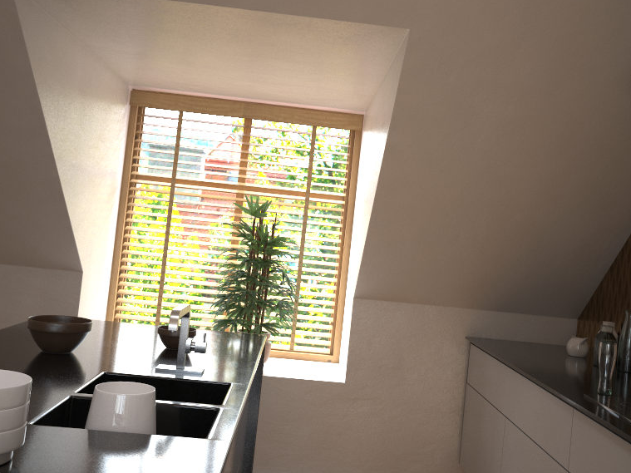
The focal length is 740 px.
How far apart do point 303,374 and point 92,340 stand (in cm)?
158

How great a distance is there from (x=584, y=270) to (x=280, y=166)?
1972 mm

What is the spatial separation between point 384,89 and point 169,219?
5.76 feet

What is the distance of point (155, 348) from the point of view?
2789 mm

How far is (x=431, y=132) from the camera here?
308 centimetres

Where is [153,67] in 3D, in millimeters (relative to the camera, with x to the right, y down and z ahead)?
(-856, -893, 3903)

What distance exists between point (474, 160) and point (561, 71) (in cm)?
57

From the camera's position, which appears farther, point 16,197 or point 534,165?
point 16,197

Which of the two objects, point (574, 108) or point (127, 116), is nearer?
point (574, 108)

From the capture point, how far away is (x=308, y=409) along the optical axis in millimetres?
4031

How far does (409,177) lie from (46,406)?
6.33ft

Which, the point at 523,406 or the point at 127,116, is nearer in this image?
the point at 523,406

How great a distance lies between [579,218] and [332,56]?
1388mm

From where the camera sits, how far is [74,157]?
363 cm

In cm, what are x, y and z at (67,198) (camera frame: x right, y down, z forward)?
(-119, -19, 360)

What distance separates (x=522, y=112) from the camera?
2.96 m

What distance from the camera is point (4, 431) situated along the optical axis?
1.37 metres

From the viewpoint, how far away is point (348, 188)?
468cm

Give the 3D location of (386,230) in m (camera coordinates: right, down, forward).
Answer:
(0.35, -0.03, 3.58)

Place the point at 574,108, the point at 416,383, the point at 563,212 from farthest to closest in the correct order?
the point at 416,383 > the point at 563,212 > the point at 574,108

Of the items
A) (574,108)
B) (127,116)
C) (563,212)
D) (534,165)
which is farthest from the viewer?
(127,116)

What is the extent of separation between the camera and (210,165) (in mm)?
4581

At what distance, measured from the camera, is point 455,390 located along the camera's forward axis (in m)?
4.05
